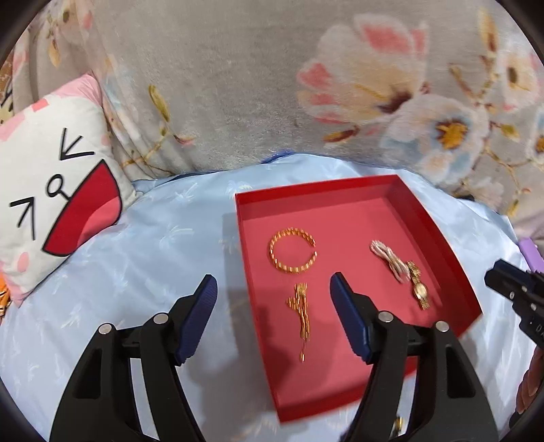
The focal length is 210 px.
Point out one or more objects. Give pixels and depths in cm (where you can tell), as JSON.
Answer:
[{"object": "floral plush blanket", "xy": [272, 85], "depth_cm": 24.4}, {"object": "gold watch", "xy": [418, 286], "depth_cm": 20.6}, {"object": "cartoon-face pillow", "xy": [51, 190]}, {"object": "pale pinkish chain", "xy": [389, 258]}, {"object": "gold bangle", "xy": [293, 250]}, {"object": "blue cloth", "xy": [153, 255], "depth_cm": 24.2}]

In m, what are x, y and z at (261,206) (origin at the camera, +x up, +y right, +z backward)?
(0.018, -0.014, -0.270)

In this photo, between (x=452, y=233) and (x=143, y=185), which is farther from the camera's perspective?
(x=143, y=185)

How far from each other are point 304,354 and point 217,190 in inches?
10.64

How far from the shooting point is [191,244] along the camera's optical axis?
26.2 centimetres

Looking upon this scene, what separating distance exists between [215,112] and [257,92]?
0.074m

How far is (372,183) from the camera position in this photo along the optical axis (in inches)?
11.11

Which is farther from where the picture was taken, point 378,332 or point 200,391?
point 200,391

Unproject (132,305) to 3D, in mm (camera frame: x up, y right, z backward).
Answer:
(-104, -172, -199)

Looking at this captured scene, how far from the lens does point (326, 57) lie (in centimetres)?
19.7

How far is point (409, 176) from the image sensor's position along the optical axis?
0.975 feet

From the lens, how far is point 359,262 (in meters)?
0.239

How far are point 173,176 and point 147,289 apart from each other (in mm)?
229

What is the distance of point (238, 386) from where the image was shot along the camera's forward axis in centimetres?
15.0

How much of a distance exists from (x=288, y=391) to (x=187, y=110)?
0.387m

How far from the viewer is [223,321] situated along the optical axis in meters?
0.199

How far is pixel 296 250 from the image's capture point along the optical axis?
25.2cm

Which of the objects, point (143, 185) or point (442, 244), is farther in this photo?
point (143, 185)
